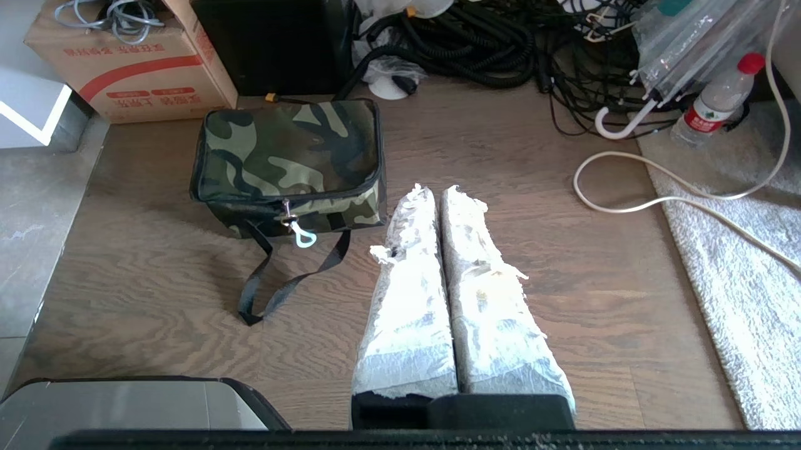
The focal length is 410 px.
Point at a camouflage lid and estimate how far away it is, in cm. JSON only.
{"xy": [285, 150], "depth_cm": 67.7}
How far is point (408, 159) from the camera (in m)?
0.86
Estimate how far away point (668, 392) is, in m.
0.63
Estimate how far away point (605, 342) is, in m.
0.67
